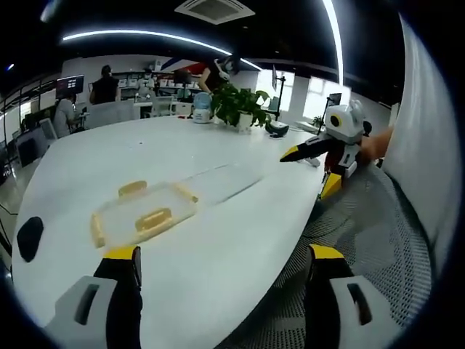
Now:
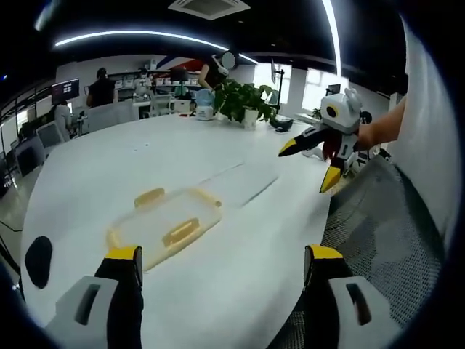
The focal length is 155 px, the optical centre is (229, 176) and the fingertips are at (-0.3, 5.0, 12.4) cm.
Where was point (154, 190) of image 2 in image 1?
[137, 182]
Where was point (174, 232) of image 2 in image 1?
[146, 218]
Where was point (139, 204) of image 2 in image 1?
[123, 193]
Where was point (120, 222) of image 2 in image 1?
[104, 209]
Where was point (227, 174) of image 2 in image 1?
[210, 174]
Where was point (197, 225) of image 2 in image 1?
[169, 215]
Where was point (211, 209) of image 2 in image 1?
[186, 204]
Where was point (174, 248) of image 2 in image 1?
[145, 234]
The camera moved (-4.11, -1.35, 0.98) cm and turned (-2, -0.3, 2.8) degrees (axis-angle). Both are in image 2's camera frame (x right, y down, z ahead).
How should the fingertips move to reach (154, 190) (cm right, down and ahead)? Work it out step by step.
Same point in image 1: (137, 182)
Lens distortion: too large to triangulate
Depth by eye ≈ 24.0 cm
Right of the camera ≈ -12.7 cm
Down from the camera ≈ 2.5 cm
Offset = (right, down, depth) - fingertips = (-12.7, 2.5, 24.0) - (-0.3, 5.0, 12.4) = (-12.4, -2.5, 11.6) cm
Would the fingertips close on that exact spot? no
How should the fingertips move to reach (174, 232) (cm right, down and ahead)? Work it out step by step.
Same point in image 1: (146, 218)
Lens distortion: too large to triangulate
Depth by eye ≈ 17.7 cm
Right of the camera ≈ -7.0 cm
Down from the camera ≈ 7.1 cm
Offset = (right, down, depth) - fingertips = (-7.0, 7.1, 17.7) - (-0.3, 5.0, 12.4) = (-6.7, 2.1, 5.3) cm
Would the fingertips close on that exact spot? no
